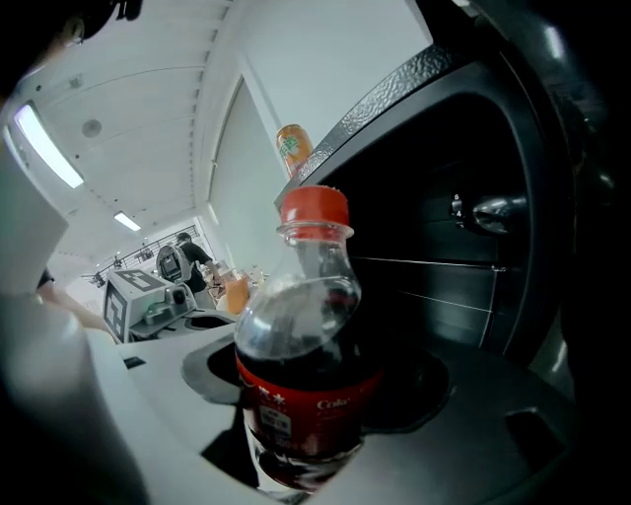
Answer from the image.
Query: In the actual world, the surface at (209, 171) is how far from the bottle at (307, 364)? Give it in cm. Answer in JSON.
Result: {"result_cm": 305.7}
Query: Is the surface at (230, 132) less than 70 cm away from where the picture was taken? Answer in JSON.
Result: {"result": false}
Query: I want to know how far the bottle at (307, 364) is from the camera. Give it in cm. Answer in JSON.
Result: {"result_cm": 5.8}
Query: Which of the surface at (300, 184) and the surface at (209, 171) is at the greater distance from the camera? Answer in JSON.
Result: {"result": "surface at (209, 171)"}
